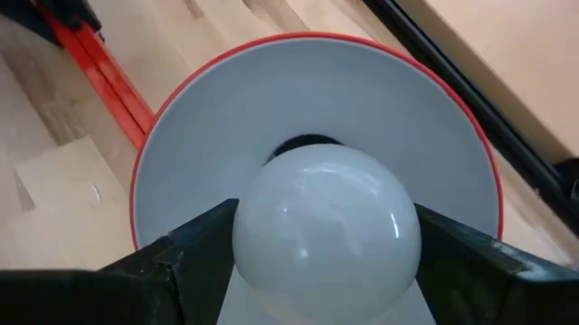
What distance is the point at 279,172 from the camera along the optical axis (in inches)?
3.42

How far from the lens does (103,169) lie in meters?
0.192

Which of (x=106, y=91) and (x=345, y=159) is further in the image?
(x=106, y=91)

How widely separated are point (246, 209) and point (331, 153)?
30mm

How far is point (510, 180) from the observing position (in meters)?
0.293

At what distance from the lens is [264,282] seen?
0.266ft

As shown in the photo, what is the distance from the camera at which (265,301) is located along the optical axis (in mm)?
84

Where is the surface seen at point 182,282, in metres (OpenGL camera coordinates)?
(-0.024, -0.025, -0.063)

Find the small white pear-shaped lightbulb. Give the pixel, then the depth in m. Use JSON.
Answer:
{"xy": [327, 227], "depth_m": 0.079}

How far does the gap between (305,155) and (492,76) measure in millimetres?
359

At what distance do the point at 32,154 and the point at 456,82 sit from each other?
0.368 m

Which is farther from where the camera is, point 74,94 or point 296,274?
point 74,94

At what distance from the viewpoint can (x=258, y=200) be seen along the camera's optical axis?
0.085m

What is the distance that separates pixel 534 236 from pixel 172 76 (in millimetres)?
353

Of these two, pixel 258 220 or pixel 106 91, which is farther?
pixel 106 91

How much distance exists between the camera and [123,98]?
18.0 cm

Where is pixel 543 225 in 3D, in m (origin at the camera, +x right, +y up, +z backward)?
(0.240, -0.057, -0.282)

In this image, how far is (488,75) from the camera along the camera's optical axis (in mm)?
347
